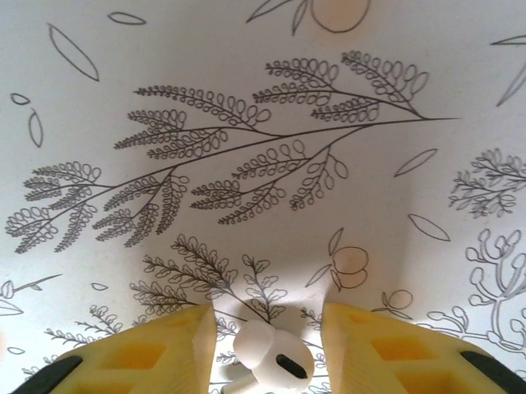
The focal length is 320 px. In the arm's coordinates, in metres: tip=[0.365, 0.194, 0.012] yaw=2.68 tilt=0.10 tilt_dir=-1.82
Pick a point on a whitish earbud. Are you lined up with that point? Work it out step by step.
Whitish earbud: at (271, 355)
Spot straight below the gripper: (269, 318)
Offset right in the image ~ 0.001 m
Offset up in the image ~ -0.003 m
Image right, in the arm's axes = (cos(yaw), sin(yaw)) = (cos(2.68), sin(2.68)) = (-0.895, 0.445)
Image up, in the arm's axes = (-sin(yaw), cos(yaw)) = (-0.445, -0.895)
Move = offset right * image right + offset up * image up = 0.001 * (-0.895, 0.445) + (-0.003) * (-0.445, -0.895) = (0.000, 0.003) m
New position = tip + move = (0.365, 0.194) + (0.000, 0.003) = (0.365, 0.197) m
Distance to move = sqrt(0.000**2 + 0.003**2) = 0.003 m
Lined up (within 0.02 m)? 0.003 < 0.02, so yes
